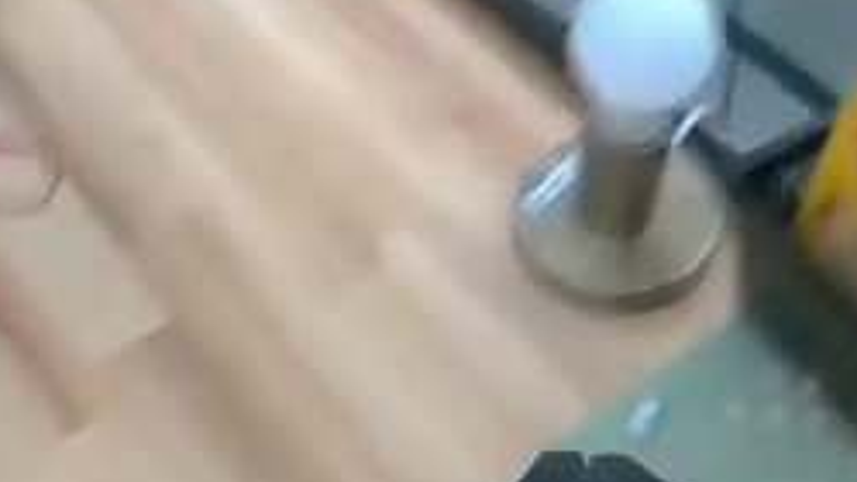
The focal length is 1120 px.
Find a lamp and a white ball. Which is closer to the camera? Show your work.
Lamp: at (617, 211), depth: about 50.6 cm
White ball: at (648, 18), depth: about 42.5 cm
Depths: 42.5 < 50.6
Closer to the camera: white ball
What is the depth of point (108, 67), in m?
0.600
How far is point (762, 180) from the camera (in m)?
0.292
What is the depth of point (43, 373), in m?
0.478
